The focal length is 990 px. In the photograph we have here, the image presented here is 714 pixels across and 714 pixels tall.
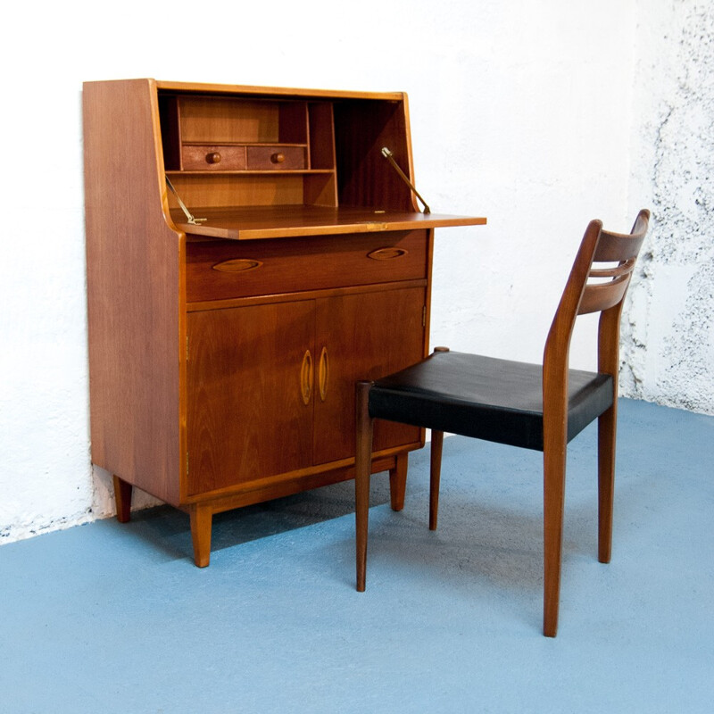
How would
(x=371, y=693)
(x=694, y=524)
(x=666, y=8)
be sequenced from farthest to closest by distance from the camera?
(x=666, y=8) > (x=694, y=524) > (x=371, y=693)

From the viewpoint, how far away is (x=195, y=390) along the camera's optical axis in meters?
2.40

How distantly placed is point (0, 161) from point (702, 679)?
2036mm

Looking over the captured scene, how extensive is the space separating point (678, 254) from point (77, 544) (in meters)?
2.76

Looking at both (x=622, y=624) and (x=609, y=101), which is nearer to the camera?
(x=622, y=624)

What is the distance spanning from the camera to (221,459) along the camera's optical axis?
8.13 ft

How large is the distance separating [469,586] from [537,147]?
2041mm

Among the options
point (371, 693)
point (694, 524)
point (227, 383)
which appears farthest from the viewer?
point (694, 524)

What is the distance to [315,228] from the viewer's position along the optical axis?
7.57 ft

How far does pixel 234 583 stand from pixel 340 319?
74cm

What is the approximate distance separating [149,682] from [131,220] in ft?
3.63

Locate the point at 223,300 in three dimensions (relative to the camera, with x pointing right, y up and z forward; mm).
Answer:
(-323, 137, 2396)

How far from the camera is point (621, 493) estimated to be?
3158mm

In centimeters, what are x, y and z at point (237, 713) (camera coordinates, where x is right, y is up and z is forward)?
(-23, -68, 188)

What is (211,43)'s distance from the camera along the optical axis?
111 inches

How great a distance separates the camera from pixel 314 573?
2.52 metres

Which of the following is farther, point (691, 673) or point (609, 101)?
point (609, 101)

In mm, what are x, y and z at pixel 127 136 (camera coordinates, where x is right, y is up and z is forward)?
(-561, 537, 2418)

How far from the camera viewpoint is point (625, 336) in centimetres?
441

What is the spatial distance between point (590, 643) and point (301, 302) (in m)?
1.08

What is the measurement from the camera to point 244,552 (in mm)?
2631

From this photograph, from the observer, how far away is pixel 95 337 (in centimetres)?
268
